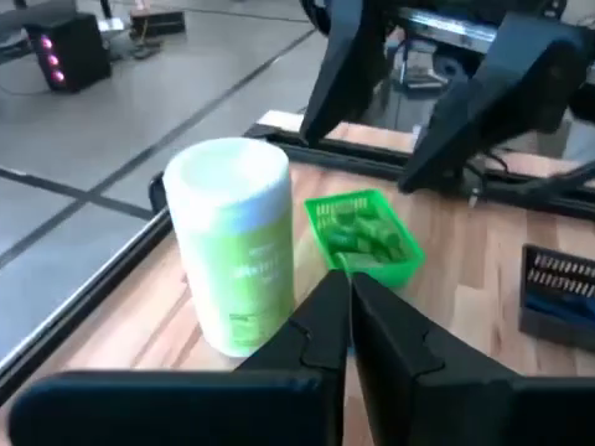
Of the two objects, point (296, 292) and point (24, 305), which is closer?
point (296, 292)

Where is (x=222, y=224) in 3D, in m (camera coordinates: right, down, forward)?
(-0.058, 0.002, 0.313)

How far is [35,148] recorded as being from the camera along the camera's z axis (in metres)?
2.639

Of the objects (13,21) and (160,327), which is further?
(13,21)

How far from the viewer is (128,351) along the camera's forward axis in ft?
1.473

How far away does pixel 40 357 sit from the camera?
440 mm

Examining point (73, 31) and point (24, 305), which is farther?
point (73, 31)

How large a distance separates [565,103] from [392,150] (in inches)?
23.39

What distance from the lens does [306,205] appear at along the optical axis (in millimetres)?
554

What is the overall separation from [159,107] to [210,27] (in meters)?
2.251

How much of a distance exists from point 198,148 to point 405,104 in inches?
97.84

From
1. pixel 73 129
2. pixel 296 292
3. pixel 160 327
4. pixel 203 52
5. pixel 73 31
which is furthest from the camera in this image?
pixel 203 52

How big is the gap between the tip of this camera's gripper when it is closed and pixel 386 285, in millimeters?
404

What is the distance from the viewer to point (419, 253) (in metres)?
0.478

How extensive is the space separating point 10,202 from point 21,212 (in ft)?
0.458

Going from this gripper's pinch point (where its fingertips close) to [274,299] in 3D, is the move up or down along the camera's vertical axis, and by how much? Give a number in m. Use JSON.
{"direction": "down", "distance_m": 0.054}

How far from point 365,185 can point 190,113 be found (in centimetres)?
262.2

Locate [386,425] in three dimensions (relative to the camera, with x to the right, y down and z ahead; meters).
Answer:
(0.016, 0.037, 0.072)

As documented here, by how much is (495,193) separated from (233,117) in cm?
258.1

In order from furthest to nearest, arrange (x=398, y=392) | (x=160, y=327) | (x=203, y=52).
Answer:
(x=203, y=52), (x=160, y=327), (x=398, y=392)

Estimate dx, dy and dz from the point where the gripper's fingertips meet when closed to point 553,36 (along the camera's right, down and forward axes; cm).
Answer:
(7.8, -8.7, 3.2)

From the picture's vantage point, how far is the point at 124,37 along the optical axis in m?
4.271

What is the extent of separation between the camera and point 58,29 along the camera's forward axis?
10.061ft

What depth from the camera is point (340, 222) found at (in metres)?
0.483

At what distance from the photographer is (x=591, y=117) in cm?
17.5

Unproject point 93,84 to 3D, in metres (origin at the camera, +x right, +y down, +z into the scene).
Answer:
(-1.739, -1.181, 3.479)

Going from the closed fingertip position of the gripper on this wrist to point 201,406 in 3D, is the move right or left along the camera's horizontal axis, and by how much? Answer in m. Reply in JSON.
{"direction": "left", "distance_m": 0.022}
